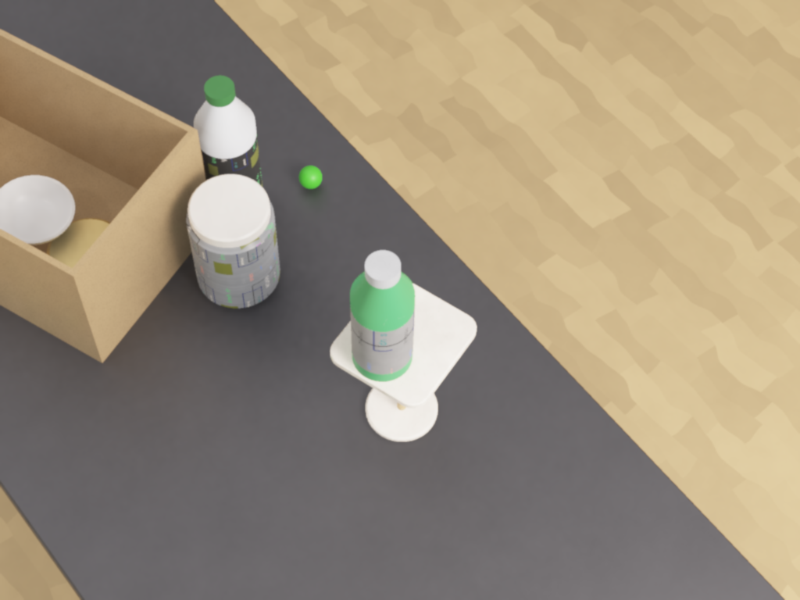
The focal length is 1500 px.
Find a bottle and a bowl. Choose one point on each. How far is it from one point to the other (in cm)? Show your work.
Bottle: at (226, 133), depth ≈ 151.2 cm
Bowl: at (35, 208), depth ≈ 159.2 cm
Gap in the image plane ≈ 22.4 cm
Depth gap = 159.2 − 151.2 = 8.0 cm
Total distance = √(gap in the image plane² + depth gap²) = √(22.4² + 8.0²) = 23.8 cm
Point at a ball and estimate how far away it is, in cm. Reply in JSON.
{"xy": [310, 176], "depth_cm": 163.6}
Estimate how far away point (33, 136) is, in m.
1.684
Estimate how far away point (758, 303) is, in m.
2.404
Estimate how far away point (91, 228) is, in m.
1.580
